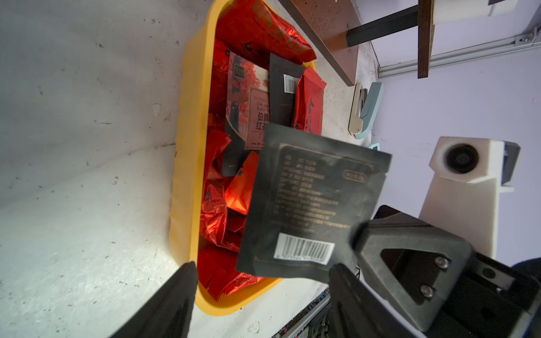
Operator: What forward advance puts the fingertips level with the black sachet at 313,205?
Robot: around 2.9 centimetres
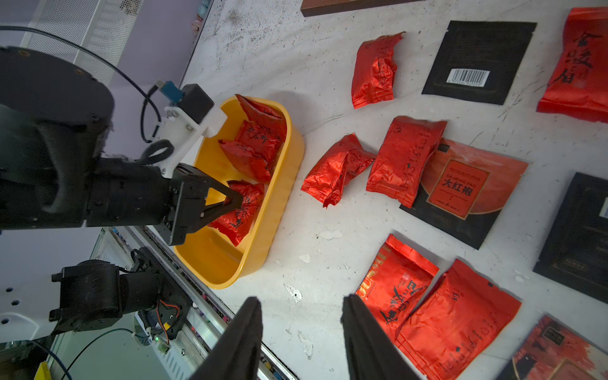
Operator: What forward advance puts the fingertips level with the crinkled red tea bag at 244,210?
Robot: around 20.1 centimetres
